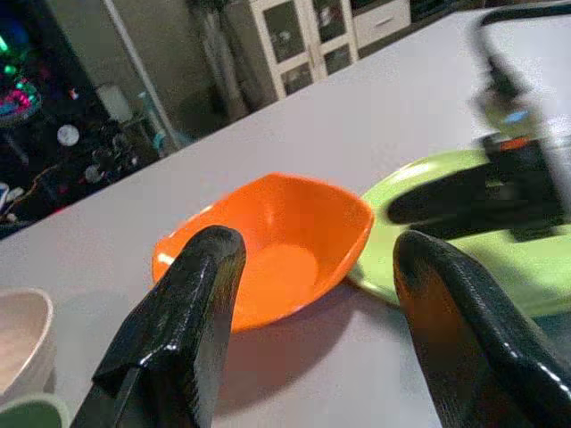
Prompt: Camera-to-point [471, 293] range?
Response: about 6.7 centimetres

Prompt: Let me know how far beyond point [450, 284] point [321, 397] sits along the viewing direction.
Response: about 15.0 centimetres

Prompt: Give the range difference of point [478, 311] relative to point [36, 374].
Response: about -19.5 centimetres

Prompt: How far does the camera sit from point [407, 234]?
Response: about 9.6 centimetres

